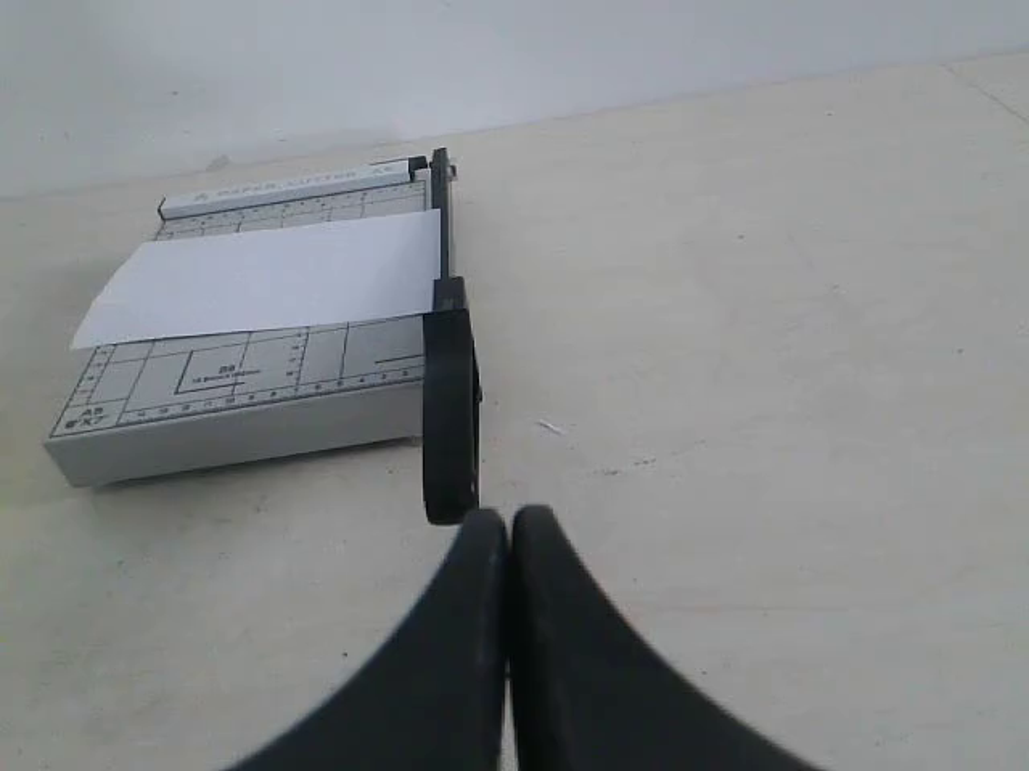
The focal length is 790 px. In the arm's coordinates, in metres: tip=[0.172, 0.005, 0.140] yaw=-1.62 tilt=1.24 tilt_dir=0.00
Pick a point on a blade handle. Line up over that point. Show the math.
Blade handle: at (452, 415)
Going straight down, the gripper lands: below the image
Offset right in the image ≈ -0.034 m
Offset up in the image ≈ 0.136 m
Image right, in the arm's axes = (cos(yaw), sin(yaw)) = (cos(-1.62), sin(-1.62)) = (-0.049, -0.999)
Image up, in the arm's axes = (-sin(yaw), cos(yaw)) = (0.999, -0.049)
Move = offset right × image right + offset up × image up = -0.034 × (-0.049, -0.999) + 0.136 × (0.999, -0.049) = (0.138, 0.027) m
Goal = tip + move = (0.172, 0.005) + (0.138, 0.027) = (0.310, 0.032) m
Length of the move = √(0.138² + 0.027²) = 0.141 m
Lined up before moving (within 0.02 m)? 0.141 ≥ 0.02, so no
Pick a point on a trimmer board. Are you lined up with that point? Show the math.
Trimmer board: at (227, 387)
Going straight down, the gripper lands: below the image
Offset right in the image ≈ -0.150 m
Offset up in the image ≈ 0.203 m
Image right, in the arm's axes = (cos(yaw), sin(yaw)) = (cos(-1.62), sin(-1.62)) = (-0.049, -0.999)
Image up, in the arm's axes = (-sin(yaw), cos(yaw)) = (0.999, -0.049)
Move = offset right × image right + offset up × image up = -0.150 × (-0.049, -0.999) + 0.203 × (0.999, -0.049) = (0.210, 0.140) m
Goal = tip + move = (0.172, 0.005) + (0.210, 0.140) = (0.382, 0.145) m
Length of the move = √(0.210² + 0.140²) = 0.252 m
Lined up (within 0.02 m)? 0.252 ≥ 0.02, so no
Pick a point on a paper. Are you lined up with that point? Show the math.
Paper: at (266, 278)
Going straight down, the gripper lands: below the image
Offset right in the image ≈ -0.155 m
Offset up in the image ≈ 0.297 m
Image right, in the arm's axes = (cos(yaw), sin(yaw)) = (cos(-1.62), sin(-1.62)) = (-0.049, -0.999)
Image up, in the arm's axes = (-sin(yaw), cos(yaw)) = (0.999, -0.049)
Move = offset right × image right + offset up × image up = -0.155 × (-0.049, -0.999) + 0.297 × (0.999, -0.049) = (0.304, 0.140) m
Goal = tip + move = (0.172, 0.005) + (0.304, 0.140) = (0.476, 0.145) m
Length of the move = √(0.304² + 0.140²) = 0.335 m
Lined up (within 0.02 m)? 0.335 ≥ 0.02, so no
